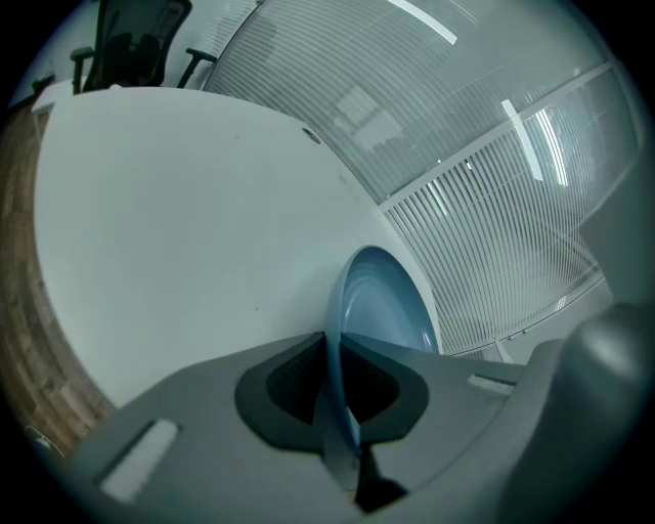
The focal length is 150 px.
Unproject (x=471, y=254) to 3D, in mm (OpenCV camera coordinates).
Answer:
(559, -23, 478)

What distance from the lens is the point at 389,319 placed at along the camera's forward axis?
184mm

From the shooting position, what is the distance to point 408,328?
19.8 cm

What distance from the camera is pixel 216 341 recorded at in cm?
6.4

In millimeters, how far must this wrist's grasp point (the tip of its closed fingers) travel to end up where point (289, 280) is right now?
54

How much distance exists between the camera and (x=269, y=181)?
151 mm

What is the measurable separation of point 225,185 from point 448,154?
1.934 ft

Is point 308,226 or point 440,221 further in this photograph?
point 440,221

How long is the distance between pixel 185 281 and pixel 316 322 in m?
0.092

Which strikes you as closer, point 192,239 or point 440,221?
point 192,239

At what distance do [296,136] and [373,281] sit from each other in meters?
0.333

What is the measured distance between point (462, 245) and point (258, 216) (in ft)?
2.192

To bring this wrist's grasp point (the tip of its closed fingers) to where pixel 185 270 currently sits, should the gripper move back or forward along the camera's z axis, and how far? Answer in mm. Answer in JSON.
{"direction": "back", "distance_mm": 44}

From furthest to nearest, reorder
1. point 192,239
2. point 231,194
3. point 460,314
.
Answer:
point 460,314, point 231,194, point 192,239

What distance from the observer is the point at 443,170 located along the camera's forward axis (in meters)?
0.376

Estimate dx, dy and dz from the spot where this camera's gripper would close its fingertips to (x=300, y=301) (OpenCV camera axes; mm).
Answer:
(-29, -22, 4)

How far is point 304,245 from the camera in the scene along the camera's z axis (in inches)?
5.76

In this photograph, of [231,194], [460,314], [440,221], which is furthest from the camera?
[460,314]

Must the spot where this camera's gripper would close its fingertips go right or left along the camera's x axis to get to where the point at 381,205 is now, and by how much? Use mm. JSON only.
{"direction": "right", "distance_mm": 172}

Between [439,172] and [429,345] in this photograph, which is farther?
[439,172]

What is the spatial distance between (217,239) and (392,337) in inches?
8.12

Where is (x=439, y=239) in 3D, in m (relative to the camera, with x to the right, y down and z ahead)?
(0.414, -0.075, 0.502)

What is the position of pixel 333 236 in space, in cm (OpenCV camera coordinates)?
(0.6, -2.9, 19.1)

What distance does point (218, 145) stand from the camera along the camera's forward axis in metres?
0.116

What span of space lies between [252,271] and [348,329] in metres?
0.097

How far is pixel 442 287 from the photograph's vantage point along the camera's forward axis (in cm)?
58.7

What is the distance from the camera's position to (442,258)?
1.737 ft
